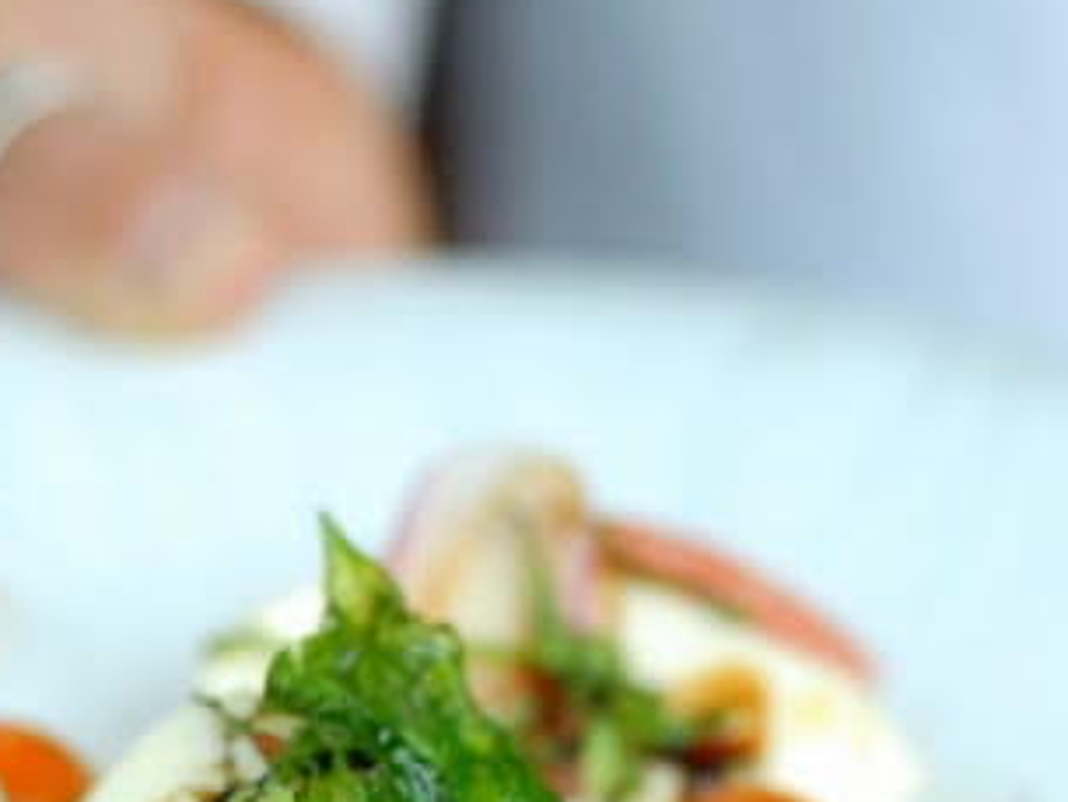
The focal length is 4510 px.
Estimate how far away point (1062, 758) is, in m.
0.478
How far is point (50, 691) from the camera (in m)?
0.485
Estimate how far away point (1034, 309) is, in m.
0.573
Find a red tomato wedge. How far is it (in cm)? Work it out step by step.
Pixel: (730, 590)
Endpoints: (597, 523), (873, 667)
Size in the image = sqrt((873 - 597)^2 + (667 - 523)^2) = 311 px
Real size: about 3.4 cm
Depth = focal length * real size / size in the image = 4510 * 3.4 / 311 = 49.3 cm
